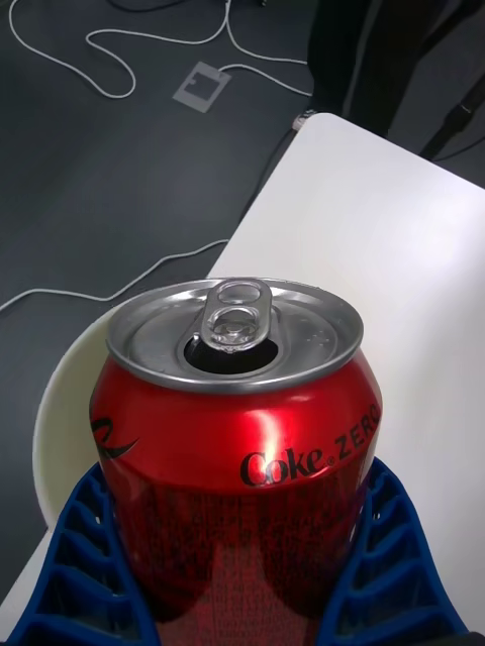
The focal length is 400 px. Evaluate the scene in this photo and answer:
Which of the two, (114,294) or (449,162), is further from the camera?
(449,162)

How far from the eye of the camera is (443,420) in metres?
0.516

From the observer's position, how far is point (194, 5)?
68.41 inches

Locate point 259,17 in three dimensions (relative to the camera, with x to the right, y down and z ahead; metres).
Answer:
(0.080, -1.366, 1.744)

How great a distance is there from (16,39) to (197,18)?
29.62 inches

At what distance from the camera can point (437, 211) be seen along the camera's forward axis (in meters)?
0.613

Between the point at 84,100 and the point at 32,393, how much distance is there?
44.74 inches

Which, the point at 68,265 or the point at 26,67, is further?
the point at 26,67

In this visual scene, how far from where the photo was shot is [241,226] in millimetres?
575

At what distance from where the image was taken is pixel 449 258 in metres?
0.589

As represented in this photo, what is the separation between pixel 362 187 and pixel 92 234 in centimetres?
102.8

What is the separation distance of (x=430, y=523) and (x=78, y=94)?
70.42 inches

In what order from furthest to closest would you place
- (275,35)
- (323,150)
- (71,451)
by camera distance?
(275,35), (323,150), (71,451)

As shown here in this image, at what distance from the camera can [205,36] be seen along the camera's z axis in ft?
5.527

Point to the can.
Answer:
(237,435)

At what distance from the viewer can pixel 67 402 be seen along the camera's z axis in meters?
0.272

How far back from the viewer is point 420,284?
57.3 cm

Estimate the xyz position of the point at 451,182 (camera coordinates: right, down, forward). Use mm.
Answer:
(338, -230, 633)
